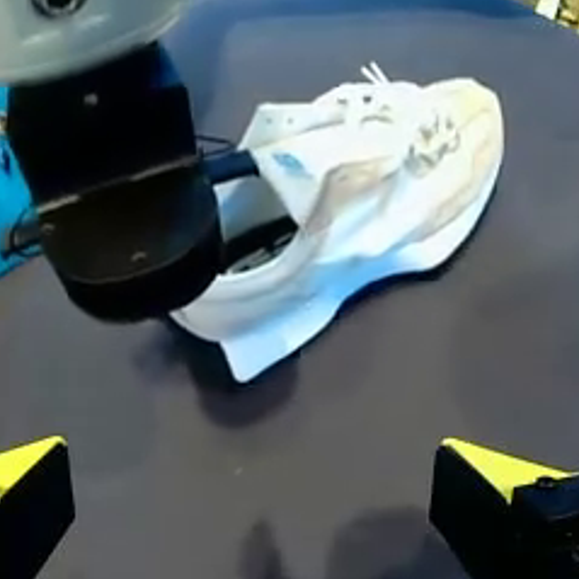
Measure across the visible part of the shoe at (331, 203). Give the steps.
True span ≈ 12.8 cm
Endpoints: (272, 105), (377, 279)
Apparent span = √((377 - 272)² + (279 - 105)²) = 203 px
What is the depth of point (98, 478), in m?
0.324
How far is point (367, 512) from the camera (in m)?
0.268
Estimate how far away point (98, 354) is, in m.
0.387
